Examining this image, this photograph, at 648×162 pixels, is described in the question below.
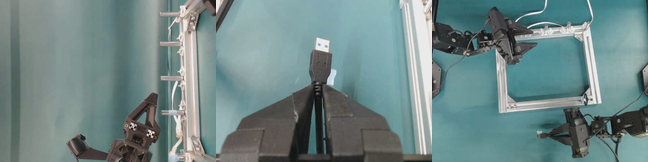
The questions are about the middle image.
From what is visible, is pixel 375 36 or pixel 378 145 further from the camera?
pixel 375 36

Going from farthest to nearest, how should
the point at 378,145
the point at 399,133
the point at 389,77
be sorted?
the point at 389,77
the point at 399,133
the point at 378,145

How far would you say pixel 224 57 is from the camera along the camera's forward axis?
0.213m

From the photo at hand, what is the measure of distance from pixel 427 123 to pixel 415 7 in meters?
0.120

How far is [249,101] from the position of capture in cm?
19.4

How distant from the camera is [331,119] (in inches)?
3.09

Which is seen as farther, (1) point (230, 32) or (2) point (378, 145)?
(1) point (230, 32)

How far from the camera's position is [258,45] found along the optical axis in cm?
22.1

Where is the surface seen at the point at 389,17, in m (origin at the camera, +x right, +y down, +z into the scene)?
(0.075, -0.076, 0.248)

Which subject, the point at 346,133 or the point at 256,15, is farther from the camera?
the point at 256,15

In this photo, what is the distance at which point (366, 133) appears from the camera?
7.2cm

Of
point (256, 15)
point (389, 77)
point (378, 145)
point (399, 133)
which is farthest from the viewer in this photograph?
point (256, 15)

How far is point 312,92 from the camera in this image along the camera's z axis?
5.72 inches

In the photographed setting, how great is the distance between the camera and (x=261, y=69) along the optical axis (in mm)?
208

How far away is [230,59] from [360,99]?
0.130 m

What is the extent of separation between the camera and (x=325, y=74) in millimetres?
163

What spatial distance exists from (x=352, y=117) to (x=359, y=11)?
0.644 feet

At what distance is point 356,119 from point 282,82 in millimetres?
135

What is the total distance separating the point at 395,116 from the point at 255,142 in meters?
0.154

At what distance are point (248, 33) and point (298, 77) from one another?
73mm

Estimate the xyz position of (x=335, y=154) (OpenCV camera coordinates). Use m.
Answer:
(0.004, 0.021, 0.064)

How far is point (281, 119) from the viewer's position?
78mm

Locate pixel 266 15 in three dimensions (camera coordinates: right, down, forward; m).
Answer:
(-0.062, -0.074, 0.239)
